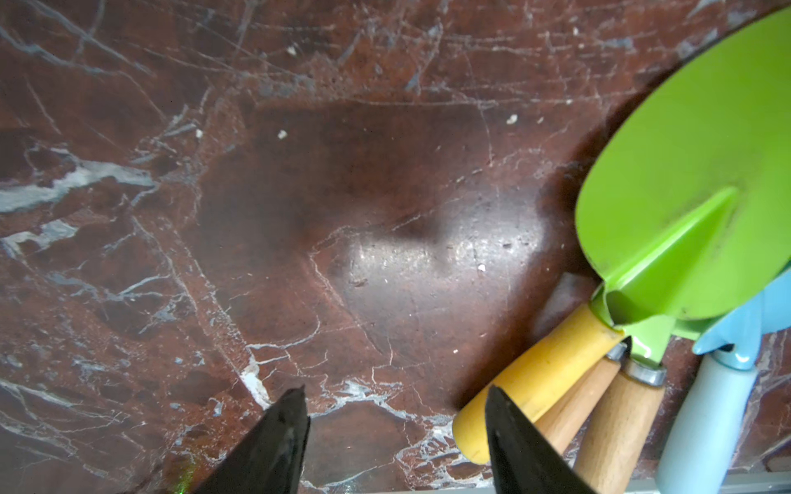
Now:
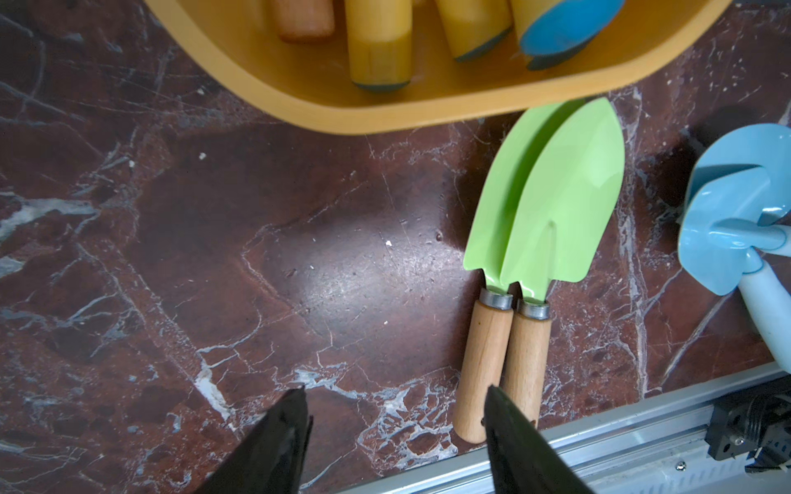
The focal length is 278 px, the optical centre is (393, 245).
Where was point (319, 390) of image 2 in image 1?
[367, 404]
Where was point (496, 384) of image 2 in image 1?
[576, 447]
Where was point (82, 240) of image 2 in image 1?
[138, 214]
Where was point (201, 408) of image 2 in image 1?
[243, 400]
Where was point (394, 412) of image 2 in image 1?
[441, 437]
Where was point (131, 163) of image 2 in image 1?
[198, 133]
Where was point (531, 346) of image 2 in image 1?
[635, 414]
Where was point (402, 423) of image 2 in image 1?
[446, 449]
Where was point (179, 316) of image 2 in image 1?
[232, 309]
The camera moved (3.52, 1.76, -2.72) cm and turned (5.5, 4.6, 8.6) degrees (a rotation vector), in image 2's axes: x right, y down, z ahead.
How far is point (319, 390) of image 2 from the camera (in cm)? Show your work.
Match in image 1: (367, 404)
Lens distortion: small, but non-square pixels can throw off triangulation
Depth ≈ 18.3 cm
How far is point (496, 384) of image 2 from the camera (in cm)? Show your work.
Match in image 1: (576, 447)
Lens distortion: small, but non-square pixels can throw off triangulation
Depth ≈ 16.8 cm
